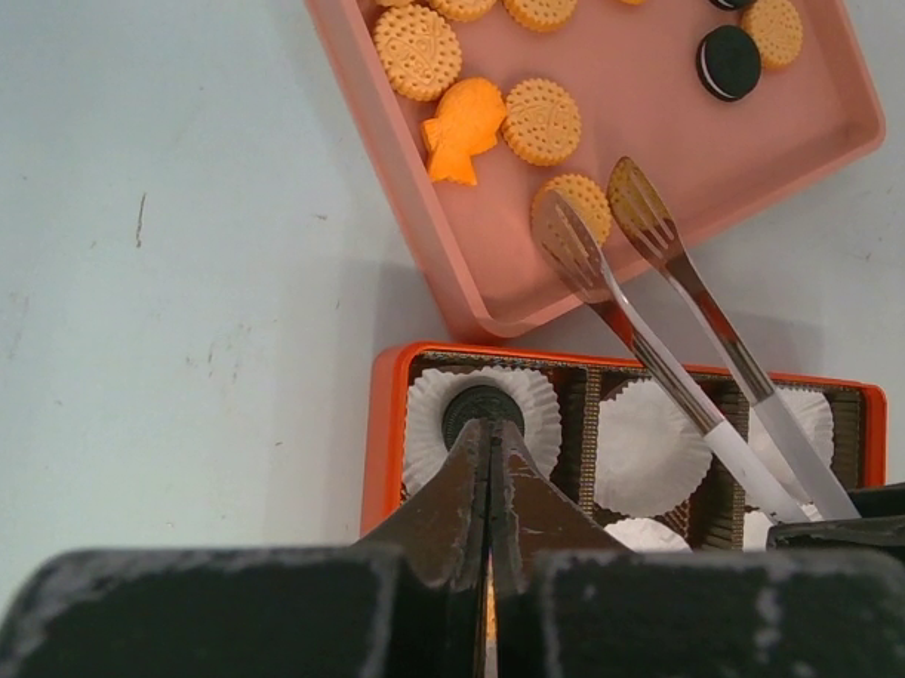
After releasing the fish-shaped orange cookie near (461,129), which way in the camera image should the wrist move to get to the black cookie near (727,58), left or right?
right
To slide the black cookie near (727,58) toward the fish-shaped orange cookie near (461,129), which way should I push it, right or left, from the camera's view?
left
